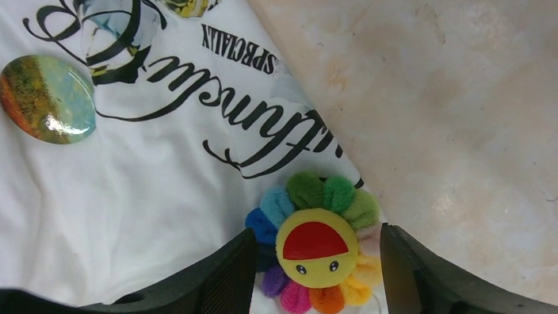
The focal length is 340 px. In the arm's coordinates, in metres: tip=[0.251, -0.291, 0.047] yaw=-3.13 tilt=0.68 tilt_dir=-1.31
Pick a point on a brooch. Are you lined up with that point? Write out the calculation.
Brooch: pixel (317, 242)
Going straight down, the gripper lands at: (326, 227)
Offset right in the image ≈ -0.004 m
Offset up in the image ≈ -0.007 m
Image right, in the arm's axes = (cos(yaw), sin(yaw)) = (cos(-3.13), sin(-3.13)) = (-1.000, -0.012)
Image up, in the arm's axes = (-sin(yaw), cos(yaw)) = (0.012, -1.000)
Move = offset right * image right + offset up * image up = -0.004 * (-1.000, -0.012) + (-0.007) * (0.012, -1.000) = (0.004, 0.007) m
Goal = tip + move = (0.251, -0.291) + (0.004, 0.007) = (0.255, -0.284) m
Length of the move = sqrt(0.004^2 + 0.007^2) = 0.008 m
Lined up (within 0.02 m)? 0.008 < 0.02, so yes
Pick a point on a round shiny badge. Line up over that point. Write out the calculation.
Round shiny badge: pixel (47, 98)
Going straight down, the gripper lands at: (326, 227)
Offset right in the image ≈ -0.139 m
Offset up in the image ≈ 0.058 m
Image right, in the arm's axes = (cos(yaw), sin(yaw)) = (cos(-3.13), sin(-3.13)) = (-1.000, -0.012)
Image up, in the arm's axes = (-sin(yaw), cos(yaw)) = (0.012, -1.000)
Move = offset right * image right + offset up * image up = -0.139 * (-1.000, -0.012) + 0.058 * (0.012, -1.000) = (0.140, -0.056) m
Goal = tip + move = (0.251, -0.291) + (0.140, -0.056) = (0.391, -0.347) m
Length of the move = sqrt(0.140^2 + (-0.056)^2) = 0.151 m
Lined up before moving (within 0.02 m)? 0.151 >= 0.02, so no
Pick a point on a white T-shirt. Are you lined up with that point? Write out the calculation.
White T-shirt: pixel (100, 197)
Going straight down, the gripper lands at: (326, 227)
Offset right in the image ≈ -0.122 m
Offset up in the image ≈ 0.007 m
Image right, in the arm's axes = (cos(yaw), sin(yaw)) = (cos(-3.13), sin(-3.13)) = (-1.000, -0.012)
Image up, in the arm's axes = (-sin(yaw), cos(yaw)) = (0.012, -1.000)
Move = offset right * image right + offset up * image up = -0.122 * (-1.000, -0.012) + 0.007 * (0.012, -1.000) = (0.122, -0.006) m
Goal = tip + move = (0.251, -0.291) + (0.122, -0.006) = (0.373, -0.297) m
Length of the move = sqrt(0.122^2 + (-0.006)^2) = 0.122 m
Lined up (within 0.02 m)? 0.122 >= 0.02, so no
